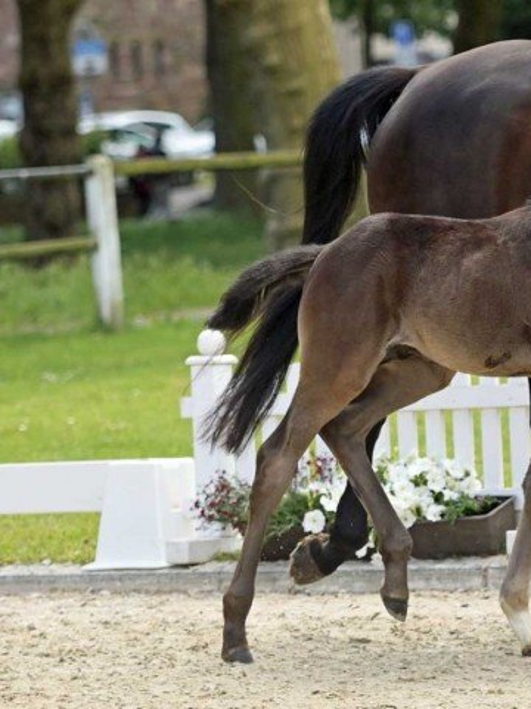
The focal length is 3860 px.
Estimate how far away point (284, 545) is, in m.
15.039
